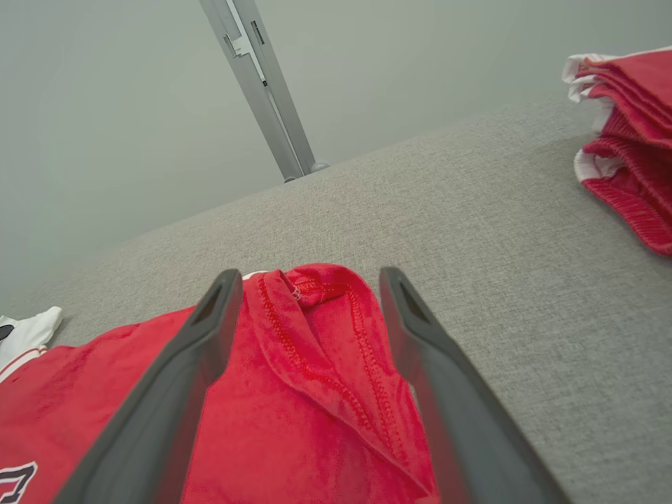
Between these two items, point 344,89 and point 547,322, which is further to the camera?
point 344,89

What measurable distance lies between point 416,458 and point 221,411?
9.4 cm

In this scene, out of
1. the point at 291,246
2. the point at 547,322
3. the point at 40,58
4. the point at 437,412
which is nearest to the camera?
the point at 437,412

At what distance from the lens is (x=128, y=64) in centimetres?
47.4

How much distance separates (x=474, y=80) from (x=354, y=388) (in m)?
0.552

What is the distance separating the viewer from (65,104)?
497 mm

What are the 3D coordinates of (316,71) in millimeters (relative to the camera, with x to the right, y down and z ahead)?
(-30, -279, 529)

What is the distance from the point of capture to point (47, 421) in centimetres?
19.0

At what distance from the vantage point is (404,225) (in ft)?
0.786

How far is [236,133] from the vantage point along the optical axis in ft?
1.881

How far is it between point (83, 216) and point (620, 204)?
804 millimetres

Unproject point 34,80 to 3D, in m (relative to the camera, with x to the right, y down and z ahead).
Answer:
(-0.464, -0.266, 0.467)

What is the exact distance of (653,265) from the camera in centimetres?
17.1

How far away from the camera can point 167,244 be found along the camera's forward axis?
0.333 m

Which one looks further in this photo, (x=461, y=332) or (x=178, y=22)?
(x=178, y=22)

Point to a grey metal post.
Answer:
(262, 85)

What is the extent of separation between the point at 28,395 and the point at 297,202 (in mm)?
249

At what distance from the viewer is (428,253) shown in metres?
0.214
